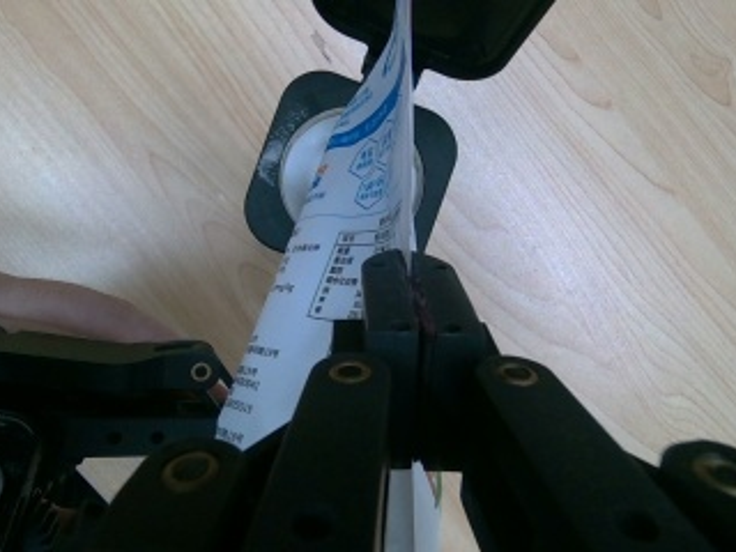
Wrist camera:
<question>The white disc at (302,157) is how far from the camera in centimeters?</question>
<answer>19.5 cm</answer>
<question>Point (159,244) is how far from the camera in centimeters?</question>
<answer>26.6 cm</answer>
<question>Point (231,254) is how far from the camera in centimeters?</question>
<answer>27.1 cm</answer>
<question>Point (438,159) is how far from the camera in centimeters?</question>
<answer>19.9 cm</answer>
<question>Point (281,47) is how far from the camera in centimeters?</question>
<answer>27.0 cm</answer>
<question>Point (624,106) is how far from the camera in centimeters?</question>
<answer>29.4 cm</answer>
